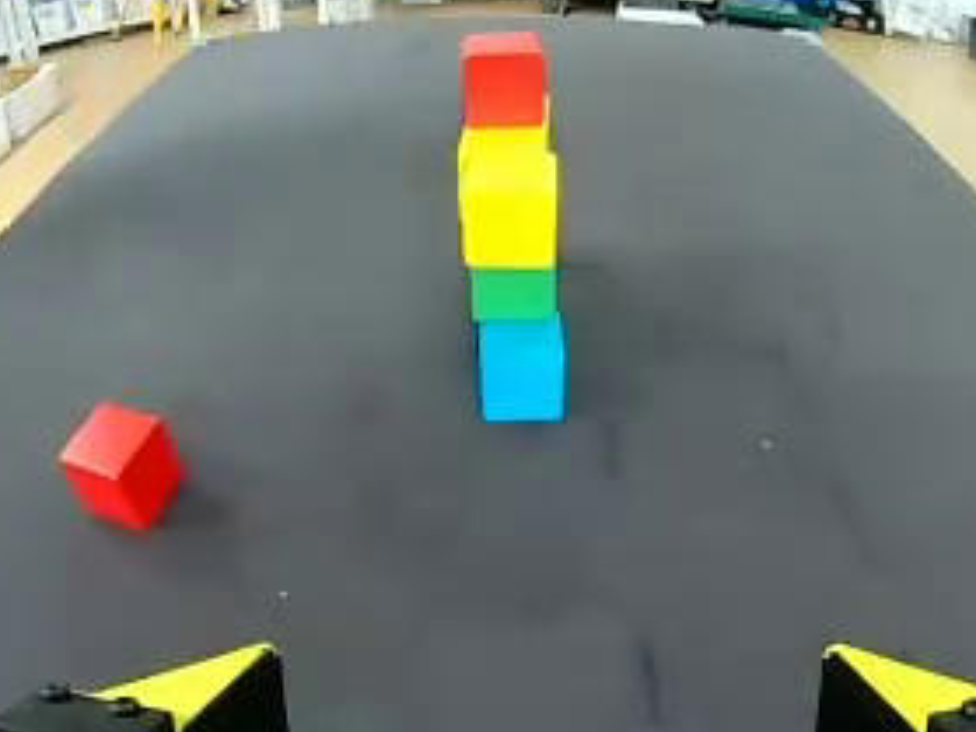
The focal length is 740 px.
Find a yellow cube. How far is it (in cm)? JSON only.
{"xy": [505, 187], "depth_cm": 23.0}
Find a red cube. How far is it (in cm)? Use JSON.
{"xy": [124, 467], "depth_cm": 20.9}
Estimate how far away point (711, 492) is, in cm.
25.5
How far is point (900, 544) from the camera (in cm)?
24.0
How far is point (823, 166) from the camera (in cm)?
46.7
